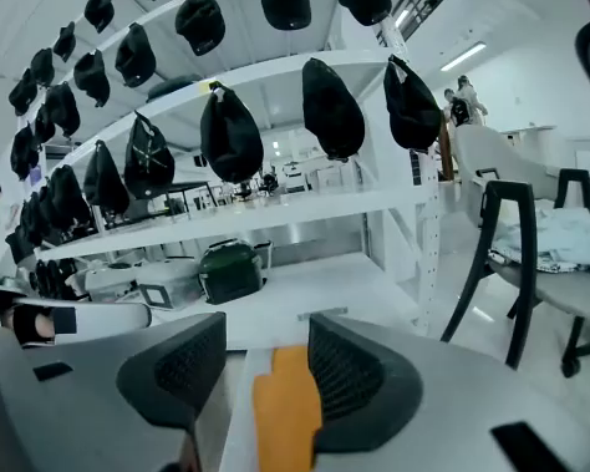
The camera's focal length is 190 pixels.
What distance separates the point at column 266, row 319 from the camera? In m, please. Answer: 0.714
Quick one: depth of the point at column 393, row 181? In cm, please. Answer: 90.1
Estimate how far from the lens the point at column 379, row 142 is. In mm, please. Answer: 859
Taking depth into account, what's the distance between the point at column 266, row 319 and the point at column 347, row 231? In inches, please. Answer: 28.6
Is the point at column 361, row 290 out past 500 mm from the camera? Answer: Yep
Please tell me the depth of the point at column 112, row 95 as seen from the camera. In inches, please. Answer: 22.6
